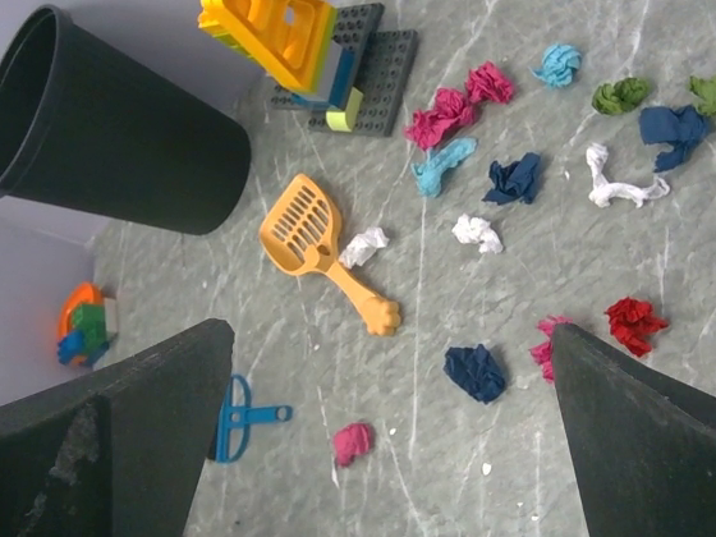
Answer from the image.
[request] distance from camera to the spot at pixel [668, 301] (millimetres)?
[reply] 397
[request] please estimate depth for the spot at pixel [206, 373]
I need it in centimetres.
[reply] 13.5
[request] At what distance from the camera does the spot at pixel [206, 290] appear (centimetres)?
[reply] 81.0
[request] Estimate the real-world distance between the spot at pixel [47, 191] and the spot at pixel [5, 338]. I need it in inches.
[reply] 16.4
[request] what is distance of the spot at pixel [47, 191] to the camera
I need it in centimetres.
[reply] 66.6
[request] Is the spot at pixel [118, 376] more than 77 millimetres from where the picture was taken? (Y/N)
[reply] Y.
